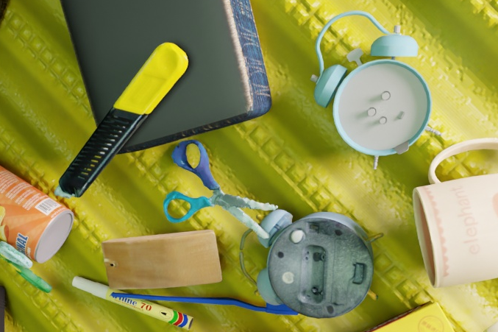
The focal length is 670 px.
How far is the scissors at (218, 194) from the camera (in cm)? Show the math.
Edge pixels: (164, 211), (270, 234)
Actual size parallel to the image plane ~ 9.7 cm
Size in pixels = sqrt((270 - 164)**2 + (234 - 211)**2) = 108 px
Distance from the camera = focal length * actual size / size in pixels = 670 * 9.7 / 108 = 60.2 cm
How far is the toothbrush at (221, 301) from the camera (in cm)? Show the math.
Edge pixels: (113, 292), (297, 312)
Actual size parallel to the image plane ~ 18.0 cm
Size in pixels = sqrt((297 - 113)**2 + (312 - 292)**2) = 185 px
Distance from the camera = focal length * actual size / size in pixels = 670 * 18.0 / 185 = 65.2 cm
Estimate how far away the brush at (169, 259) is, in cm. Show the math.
Edge pixels: (105, 267), (219, 256)
Actual size parallel to the image plane ~ 11.1 cm
Size in pixels = sqrt((219 - 105)**2 + (267 - 256)**2) = 115 px
Distance from the camera = focal length * actual size / size in pixels = 670 * 11.1 / 115 = 64.7 cm
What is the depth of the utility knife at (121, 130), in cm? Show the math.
Edge pixels: (180, 47), (58, 196)
Actual size parallel to the image plane ~ 16.1 cm
Size in pixels = sqrt((180 - 58)**2 + (196 - 47)**2) = 193 px
Distance from the camera = focal length * actual size / size in pixels = 670 * 16.1 / 193 = 55.9 cm
